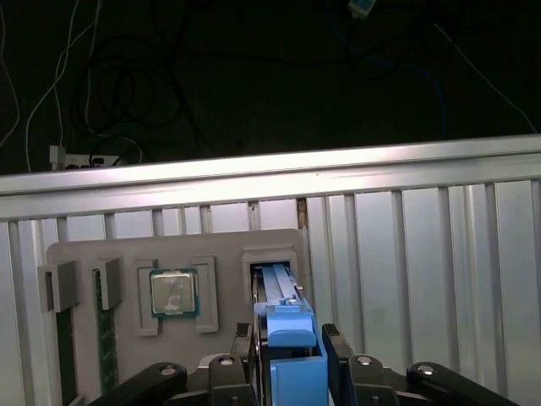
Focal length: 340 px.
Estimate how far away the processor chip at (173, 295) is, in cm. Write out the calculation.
Physical size: about 3.6 cm
Edge pixels: (173, 270), (174, 316)
Size in pixels = sqrt((174 - 173)^2 + (316 - 270)^2) = 46 px
Depth = focal length * physical size / size in pixels = 340 * 3.6 / 46 = 26.6 cm
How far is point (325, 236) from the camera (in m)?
0.28
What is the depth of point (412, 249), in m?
0.28
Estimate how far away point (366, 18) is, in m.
1.09
